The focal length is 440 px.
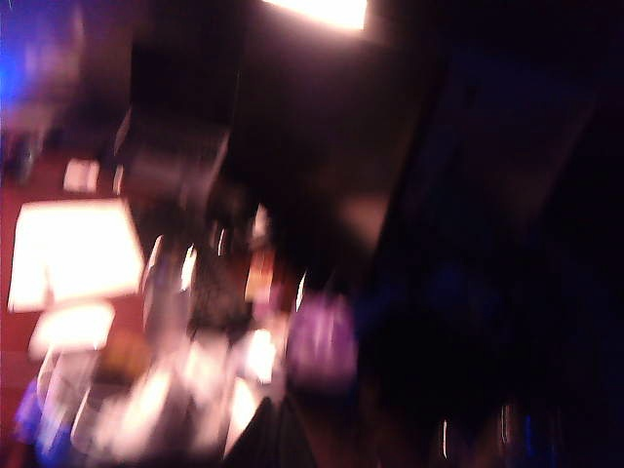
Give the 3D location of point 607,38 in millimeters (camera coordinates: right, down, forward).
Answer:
(606, -405, 924)

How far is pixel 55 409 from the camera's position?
0.532 meters

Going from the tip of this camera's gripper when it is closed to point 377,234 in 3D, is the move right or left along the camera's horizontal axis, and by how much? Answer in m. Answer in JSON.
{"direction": "right", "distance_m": 0.112}

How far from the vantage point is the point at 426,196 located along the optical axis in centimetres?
127.7

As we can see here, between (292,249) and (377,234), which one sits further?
(292,249)

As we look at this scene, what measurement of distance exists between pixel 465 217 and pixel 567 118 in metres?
0.334

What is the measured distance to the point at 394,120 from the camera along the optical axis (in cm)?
68.4

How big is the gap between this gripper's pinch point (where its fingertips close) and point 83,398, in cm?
57.6

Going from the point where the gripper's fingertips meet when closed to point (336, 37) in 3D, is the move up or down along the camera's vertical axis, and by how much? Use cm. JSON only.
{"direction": "up", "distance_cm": 37.3}

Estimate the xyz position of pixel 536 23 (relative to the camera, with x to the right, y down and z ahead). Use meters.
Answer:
(0.507, -0.483, 1.030)

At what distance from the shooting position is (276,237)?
1041mm

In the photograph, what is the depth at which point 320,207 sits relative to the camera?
0.884 meters

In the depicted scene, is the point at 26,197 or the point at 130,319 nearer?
the point at 130,319

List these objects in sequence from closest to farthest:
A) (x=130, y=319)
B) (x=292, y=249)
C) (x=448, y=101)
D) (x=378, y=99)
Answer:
(x=378, y=99), (x=130, y=319), (x=292, y=249), (x=448, y=101)

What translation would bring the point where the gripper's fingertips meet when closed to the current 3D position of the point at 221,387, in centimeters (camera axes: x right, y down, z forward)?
(-12.3, 17.7, 51.8)

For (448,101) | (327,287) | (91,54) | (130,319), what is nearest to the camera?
(130,319)

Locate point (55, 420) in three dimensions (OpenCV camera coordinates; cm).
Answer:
(-30.7, 22.0, 52.0)

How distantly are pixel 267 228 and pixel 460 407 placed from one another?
56.8 cm

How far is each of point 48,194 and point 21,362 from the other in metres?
0.535

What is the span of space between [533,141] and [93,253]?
1.024 metres

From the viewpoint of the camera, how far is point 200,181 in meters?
1.231

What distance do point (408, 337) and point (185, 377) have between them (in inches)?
18.33

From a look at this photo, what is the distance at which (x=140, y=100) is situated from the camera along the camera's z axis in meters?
1.326

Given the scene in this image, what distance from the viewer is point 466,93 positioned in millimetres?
1172

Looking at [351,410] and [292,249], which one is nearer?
[351,410]

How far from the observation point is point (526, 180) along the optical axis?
1.076 meters

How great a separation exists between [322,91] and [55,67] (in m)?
1.029
